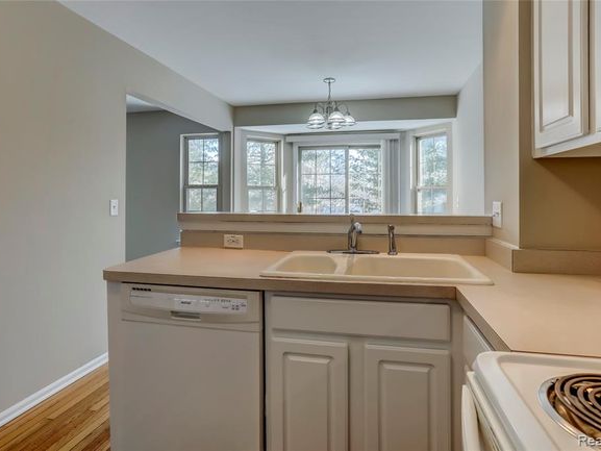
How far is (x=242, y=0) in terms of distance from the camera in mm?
2393

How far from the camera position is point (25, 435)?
6.05 feet

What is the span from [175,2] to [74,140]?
3.76ft

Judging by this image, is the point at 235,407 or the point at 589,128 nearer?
the point at 589,128

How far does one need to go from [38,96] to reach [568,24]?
2.64 metres

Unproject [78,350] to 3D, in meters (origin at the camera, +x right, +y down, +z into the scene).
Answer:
(-1.52, 0.86, 2.47)

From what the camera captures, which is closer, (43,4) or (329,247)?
(329,247)

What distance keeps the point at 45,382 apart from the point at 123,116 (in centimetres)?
196

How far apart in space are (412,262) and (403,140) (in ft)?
12.9

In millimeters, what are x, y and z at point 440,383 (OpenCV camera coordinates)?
(443, 501, 1127)

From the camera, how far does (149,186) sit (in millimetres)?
4792

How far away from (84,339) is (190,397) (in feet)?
5.36

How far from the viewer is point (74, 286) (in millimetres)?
2458

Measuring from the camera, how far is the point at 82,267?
2.52 meters

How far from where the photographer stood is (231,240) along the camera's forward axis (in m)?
2.00

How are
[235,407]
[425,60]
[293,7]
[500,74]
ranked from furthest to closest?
[425,60]
[293,7]
[500,74]
[235,407]

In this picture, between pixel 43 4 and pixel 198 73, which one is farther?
pixel 198 73

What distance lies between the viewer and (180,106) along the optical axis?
12.1 ft

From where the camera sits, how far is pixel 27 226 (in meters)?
2.12

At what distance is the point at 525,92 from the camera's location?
1362 millimetres

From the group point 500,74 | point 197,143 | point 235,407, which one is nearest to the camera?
point 235,407

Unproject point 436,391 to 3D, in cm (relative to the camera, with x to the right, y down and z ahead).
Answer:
(43, 53, 113)

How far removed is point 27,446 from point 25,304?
29.7 inches
